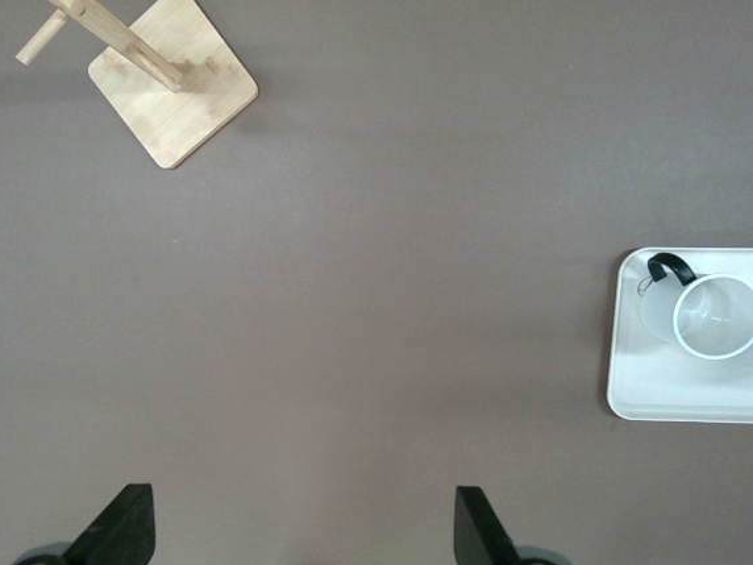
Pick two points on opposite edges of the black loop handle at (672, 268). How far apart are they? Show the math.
Real size ≈ 5.3 cm
Endpoints: (647, 265), (693, 271)
Size in pixels = √((693 − 647)² + (271 − 265)²) = 46 px
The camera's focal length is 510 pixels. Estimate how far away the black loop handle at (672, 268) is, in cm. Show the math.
Distance = focal length × real size ÷ size in pixels = 510 × 5.3 ÷ 46 = 58.8 cm
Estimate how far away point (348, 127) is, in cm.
63.4
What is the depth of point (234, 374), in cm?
69.6
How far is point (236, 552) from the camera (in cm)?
73.9
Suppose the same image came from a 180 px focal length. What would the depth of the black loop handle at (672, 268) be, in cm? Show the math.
Distance = focal length × real size ÷ size in pixels = 180 × 5.3 ÷ 46 = 20.7 cm
